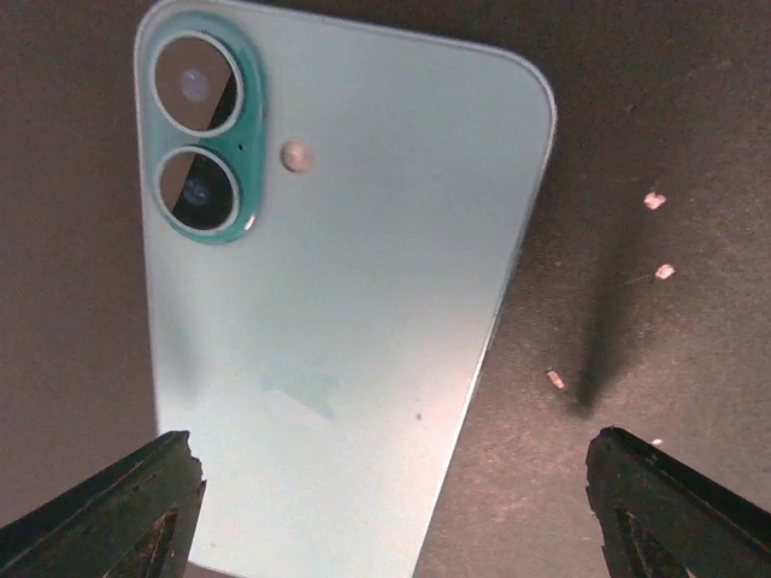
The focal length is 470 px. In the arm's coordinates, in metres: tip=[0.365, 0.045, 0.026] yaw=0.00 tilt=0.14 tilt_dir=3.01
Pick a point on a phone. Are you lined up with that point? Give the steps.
Phone: at (341, 171)
Where the gripper would land: (402, 409)
Error right in the picture ≈ -0.012 m
Error up in the picture ≈ 0.053 m
Picture right, in the arm's axes = (cos(yaw), sin(yaw)) = (cos(0.00), sin(0.00)) = (1.000, 0.000)
Picture up, in the arm's axes = (-sin(yaw), cos(yaw)) = (0.000, 1.000)
Move = error right × picture right + error up × picture up = -0.012 × (1.000, 0.000) + 0.053 × (0.000, 1.000) = (-0.012, 0.053) m
New position = tip + move = (0.365, 0.045) + (-0.012, 0.053) = (0.353, 0.098) m
Length of the move = √((-0.012)² + 0.053²) = 0.054 m
Lined up (within 0.02 m)? 0.054 ≥ 0.02, so no
